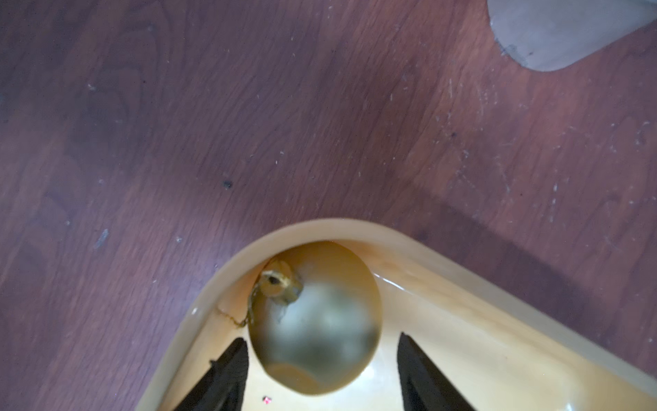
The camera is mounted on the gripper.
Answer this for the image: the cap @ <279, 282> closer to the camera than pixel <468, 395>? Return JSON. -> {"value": true}
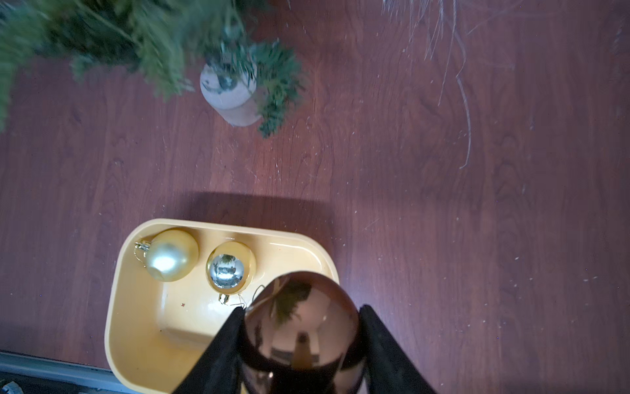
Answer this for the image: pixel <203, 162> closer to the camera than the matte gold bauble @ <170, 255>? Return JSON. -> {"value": false}
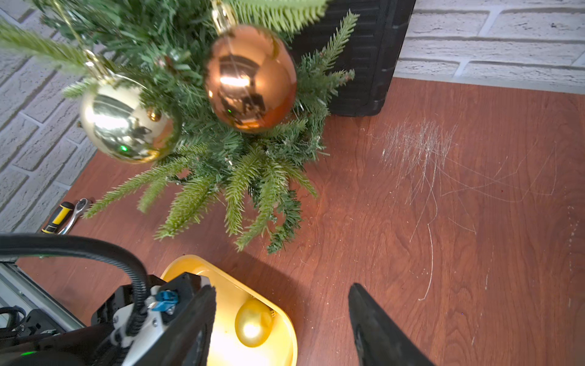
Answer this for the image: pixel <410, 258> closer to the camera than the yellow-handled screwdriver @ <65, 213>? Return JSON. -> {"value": true}
